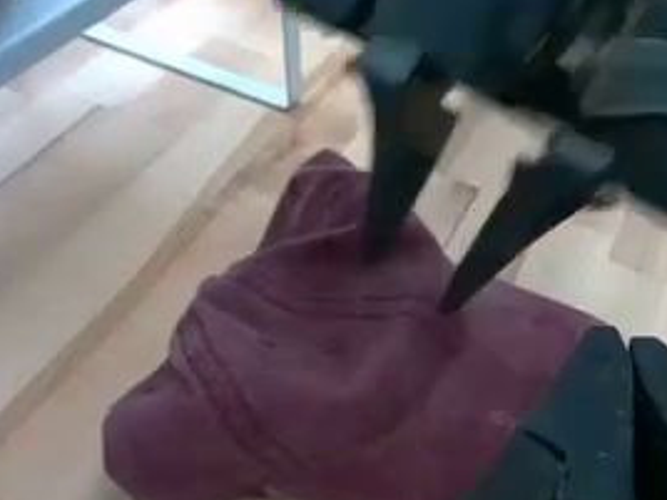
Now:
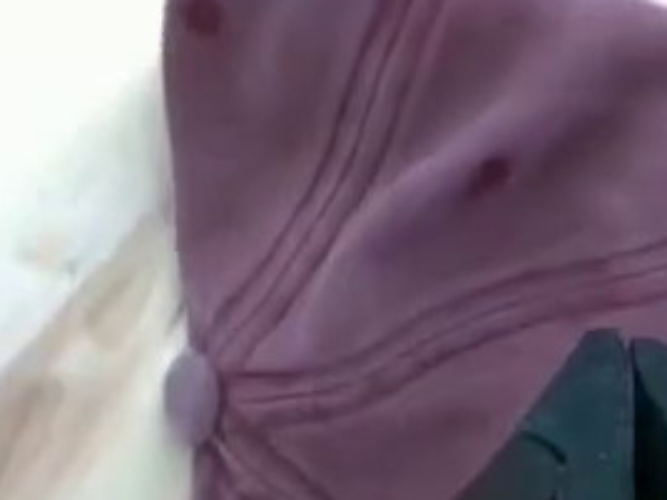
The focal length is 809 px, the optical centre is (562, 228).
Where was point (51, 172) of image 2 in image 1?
hidden
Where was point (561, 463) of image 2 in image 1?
on the gripper
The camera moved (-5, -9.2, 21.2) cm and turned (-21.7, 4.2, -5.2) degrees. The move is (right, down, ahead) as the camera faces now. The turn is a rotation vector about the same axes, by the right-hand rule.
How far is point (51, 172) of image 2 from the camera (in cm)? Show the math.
Same point in image 1: hidden, so can't triangulate
Depth ≈ 16.4 cm
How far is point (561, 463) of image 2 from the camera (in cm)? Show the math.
Same point in image 1: it moves with the camera, so can't triangulate
Depth ≈ 6.9 cm
